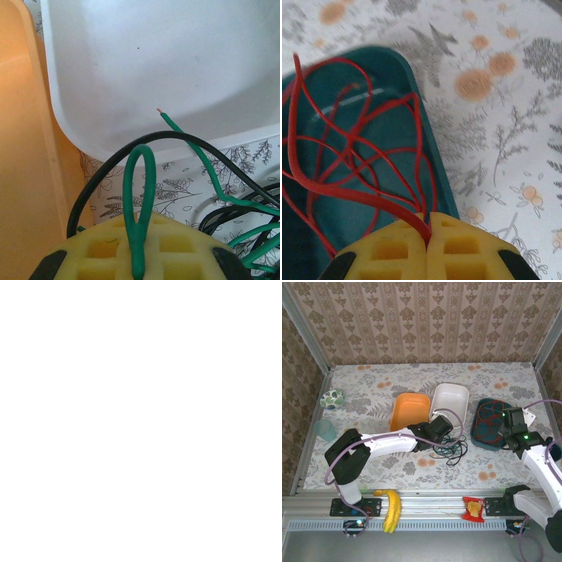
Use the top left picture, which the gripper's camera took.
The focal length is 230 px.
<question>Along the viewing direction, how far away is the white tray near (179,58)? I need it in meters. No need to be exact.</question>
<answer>0.19 m</answer>
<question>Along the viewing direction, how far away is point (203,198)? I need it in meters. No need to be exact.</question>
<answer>0.16 m</answer>
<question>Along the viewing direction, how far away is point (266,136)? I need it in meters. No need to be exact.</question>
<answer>0.10 m</answer>
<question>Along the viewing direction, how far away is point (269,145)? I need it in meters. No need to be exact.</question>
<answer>0.16 m</answer>
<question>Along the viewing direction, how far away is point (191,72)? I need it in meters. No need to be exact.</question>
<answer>0.18 m</answer>
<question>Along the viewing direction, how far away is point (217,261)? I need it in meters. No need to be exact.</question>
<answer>0.06 m</answer>
